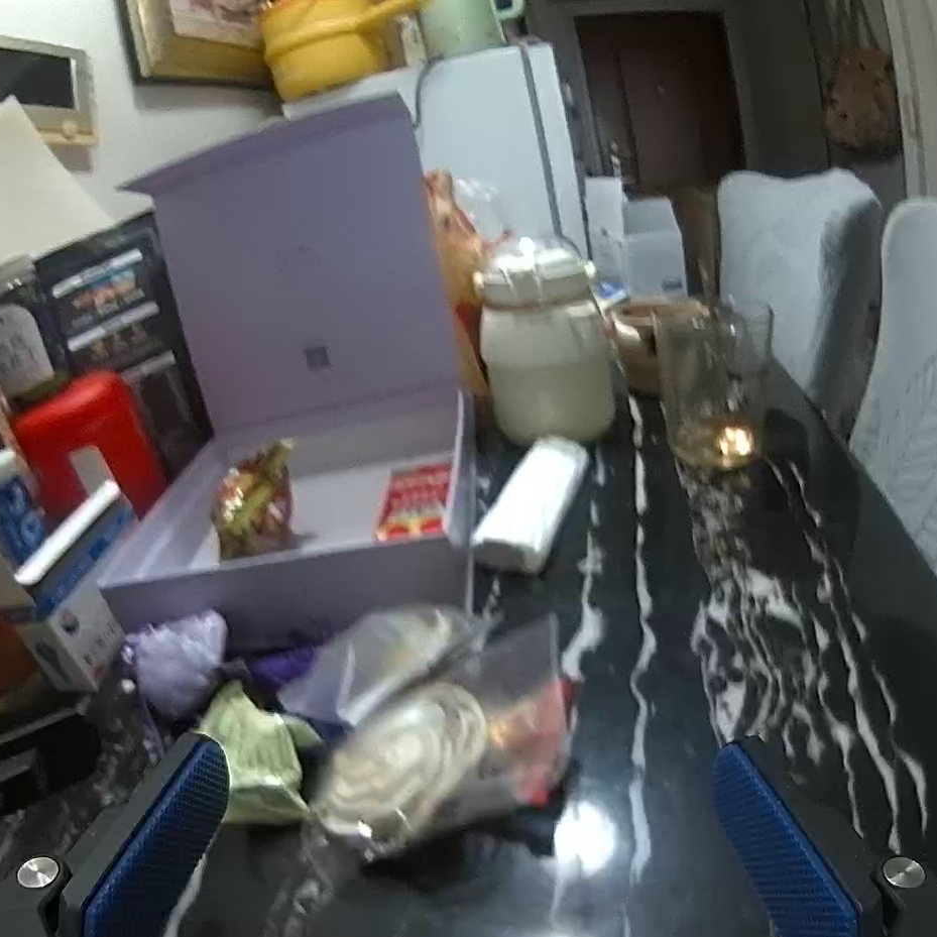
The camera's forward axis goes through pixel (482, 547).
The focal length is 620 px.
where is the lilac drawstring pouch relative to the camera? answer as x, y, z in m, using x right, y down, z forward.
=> (-0.153, 0.053, 0.299)
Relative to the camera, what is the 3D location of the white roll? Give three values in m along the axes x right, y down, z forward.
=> (0.037, -0.035, 0.383)
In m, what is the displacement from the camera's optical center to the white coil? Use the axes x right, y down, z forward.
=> (-0.015, 0.064, 0.215)
